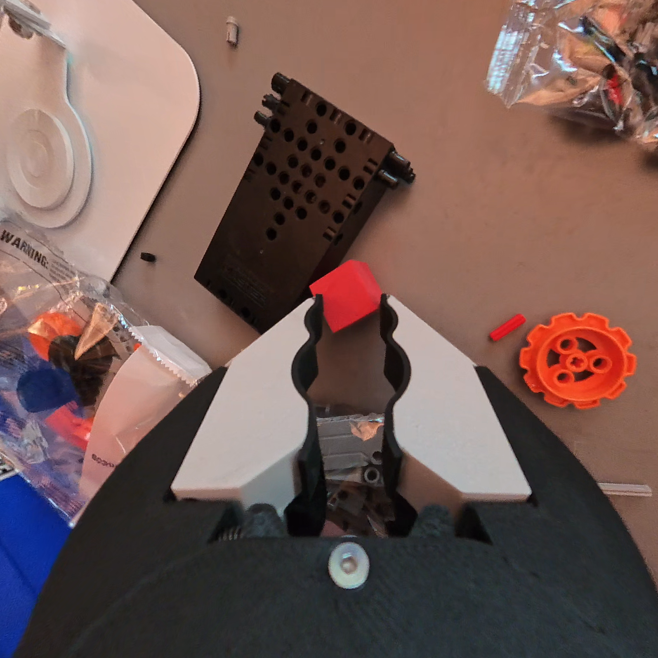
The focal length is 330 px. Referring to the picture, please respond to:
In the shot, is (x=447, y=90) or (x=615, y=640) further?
(x=447, y=90)

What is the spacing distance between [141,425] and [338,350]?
123mm

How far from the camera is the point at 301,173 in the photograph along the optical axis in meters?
0.151

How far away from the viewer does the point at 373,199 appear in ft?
0.505

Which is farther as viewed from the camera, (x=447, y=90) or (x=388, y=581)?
(x=447, y=90)

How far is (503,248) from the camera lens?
0.470 ft

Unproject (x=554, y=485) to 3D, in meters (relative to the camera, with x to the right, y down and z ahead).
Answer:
(0.044, 0.030, 0.060)

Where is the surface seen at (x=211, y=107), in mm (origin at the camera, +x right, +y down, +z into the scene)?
(-65, -124, 193)

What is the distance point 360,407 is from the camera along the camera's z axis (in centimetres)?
18.0

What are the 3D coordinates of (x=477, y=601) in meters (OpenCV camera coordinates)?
(0.020, 0.037, 0.043)

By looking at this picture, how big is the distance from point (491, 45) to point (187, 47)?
162 millimetres

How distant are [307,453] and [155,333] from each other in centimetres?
16.7

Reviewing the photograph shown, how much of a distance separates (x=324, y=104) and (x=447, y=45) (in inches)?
2.35

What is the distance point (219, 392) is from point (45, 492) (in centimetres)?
27.4

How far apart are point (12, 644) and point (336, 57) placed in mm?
374

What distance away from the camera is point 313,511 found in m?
0.169

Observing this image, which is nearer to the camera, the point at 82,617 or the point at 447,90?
the point at 82,617

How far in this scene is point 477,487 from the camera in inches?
2.41

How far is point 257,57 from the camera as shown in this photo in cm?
17.8

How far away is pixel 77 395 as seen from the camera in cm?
23.7

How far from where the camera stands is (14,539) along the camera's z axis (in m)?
0.246
